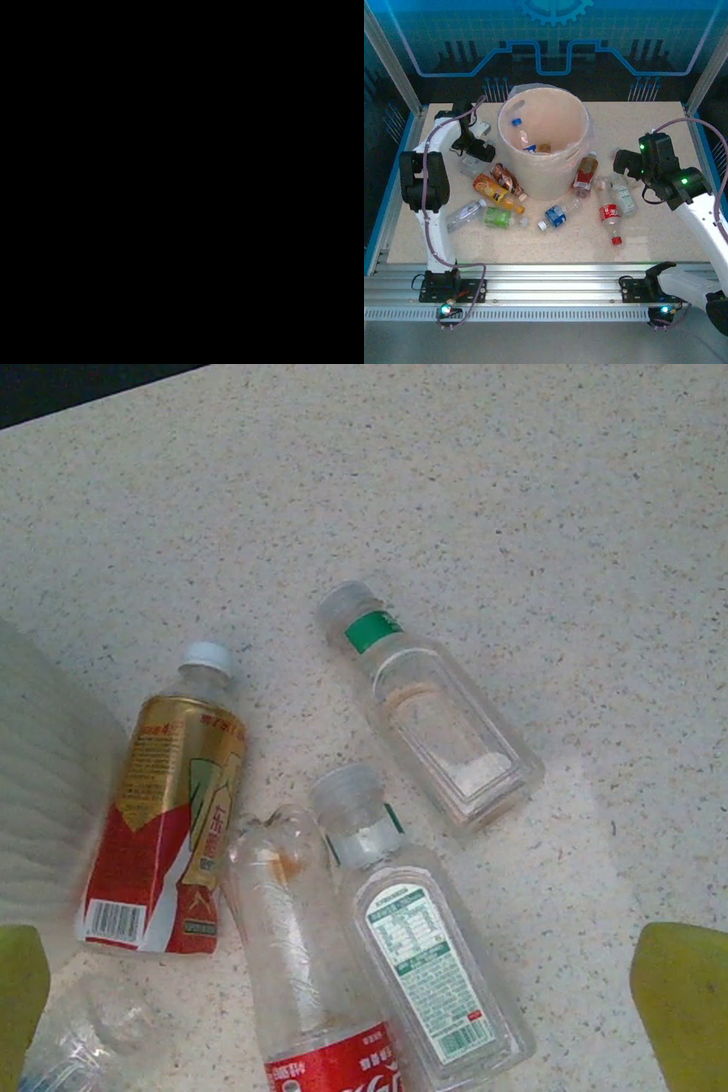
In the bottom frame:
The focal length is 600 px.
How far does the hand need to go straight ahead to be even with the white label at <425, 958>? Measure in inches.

Roughly 5.0 inches.

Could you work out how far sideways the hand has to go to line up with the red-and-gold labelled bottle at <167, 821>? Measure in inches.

Left by 3.3 inches.

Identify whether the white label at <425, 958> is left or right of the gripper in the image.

Right.

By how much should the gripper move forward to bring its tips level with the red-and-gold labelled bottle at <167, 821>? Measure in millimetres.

Roughly 184 millimetres.

